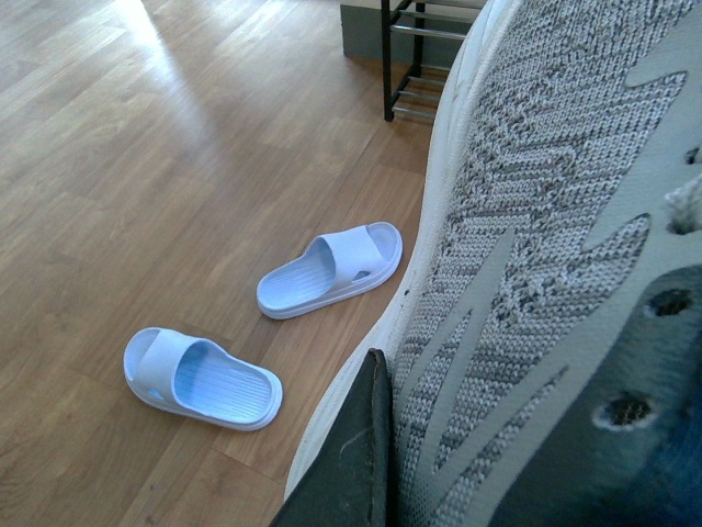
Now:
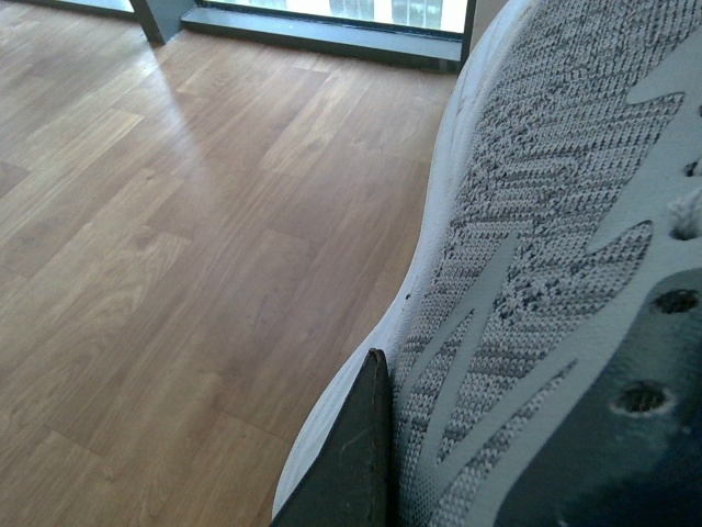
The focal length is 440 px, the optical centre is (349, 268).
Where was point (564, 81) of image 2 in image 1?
moved
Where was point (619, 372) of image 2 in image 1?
on the gripper
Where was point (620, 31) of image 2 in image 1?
moved
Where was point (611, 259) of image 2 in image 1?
on the gripper
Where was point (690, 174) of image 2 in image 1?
on the gripper
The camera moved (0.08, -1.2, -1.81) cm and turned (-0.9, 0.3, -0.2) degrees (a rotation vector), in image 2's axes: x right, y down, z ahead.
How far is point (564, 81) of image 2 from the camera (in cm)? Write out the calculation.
In image 1: it moved, so can't triangulate
Depth ≈ 9.8 cm
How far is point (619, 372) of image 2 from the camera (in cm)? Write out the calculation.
In image 1: it moves with the camera, so can't triangulate
Depth ≈ 5.1 cm
